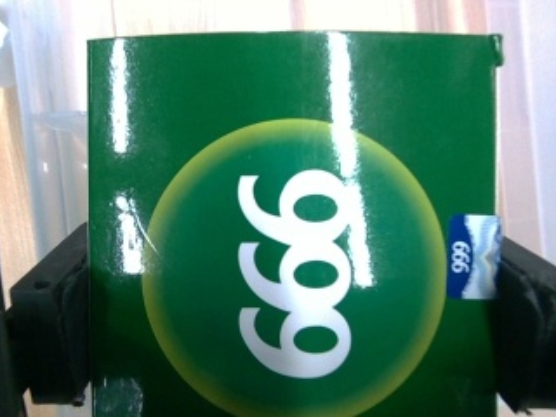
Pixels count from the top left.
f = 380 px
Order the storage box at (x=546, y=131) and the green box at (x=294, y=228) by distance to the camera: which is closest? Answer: the green box
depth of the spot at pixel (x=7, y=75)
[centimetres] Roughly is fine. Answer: 12 centimetres
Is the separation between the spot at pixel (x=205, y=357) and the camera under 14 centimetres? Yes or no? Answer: yes
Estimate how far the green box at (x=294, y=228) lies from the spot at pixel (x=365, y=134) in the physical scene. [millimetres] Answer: 21 millimetres
